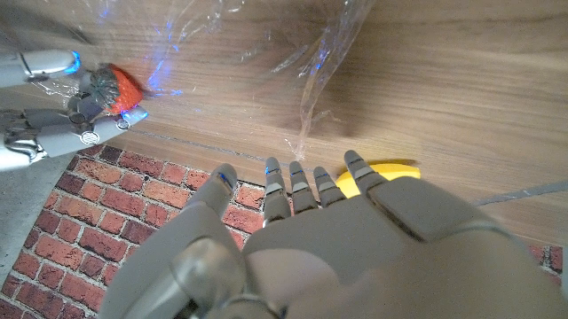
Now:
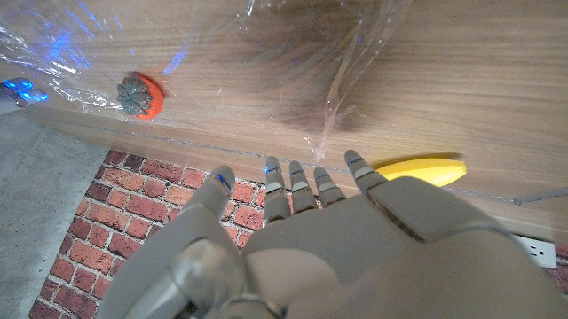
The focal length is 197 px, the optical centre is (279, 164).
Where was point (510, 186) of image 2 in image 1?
[461, 191]
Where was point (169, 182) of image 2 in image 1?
[148, 177]
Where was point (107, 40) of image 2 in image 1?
[77, 30]
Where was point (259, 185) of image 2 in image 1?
[241, 183]
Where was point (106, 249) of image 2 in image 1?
[76, 244]
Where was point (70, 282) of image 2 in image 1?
[34, 278]
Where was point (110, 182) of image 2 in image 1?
[84, 174]
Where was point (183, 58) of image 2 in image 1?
[156, 55]
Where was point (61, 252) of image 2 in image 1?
[26, 246]
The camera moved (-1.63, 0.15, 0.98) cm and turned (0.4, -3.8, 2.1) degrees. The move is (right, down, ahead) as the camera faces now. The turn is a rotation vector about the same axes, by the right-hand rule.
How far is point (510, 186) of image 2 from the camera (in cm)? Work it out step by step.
In image 1: (461, 191)
Lens distortion: small
Corrected for the turn = (461, 191) rotated by (-0.4, 3.8, -2.1) degrees = (488, 187)
Shift in x = 488 − 510 = -22 px
Pixels from centre = 488 − 279 = 209 px
Depth = (focal length × move right − pixels from centre × move ahead) / shift = (197 × (-1.63) − 209 × 0.98) / (-22) = (-321.11 − 204.82) / (-22) = -525.93 / (-22) = 23.9 cm
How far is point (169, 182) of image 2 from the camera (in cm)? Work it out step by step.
In image 1: (148, 177)
Lens distortion: small
Corrected for the turn = (148, 177) rotated by (-0.4, 3.8, -2.1) degrees = (167, 182)
Shift in x = 167 − 169 = -2 px, too small to triangulate
Estimated depth ≈ 74.3 cm
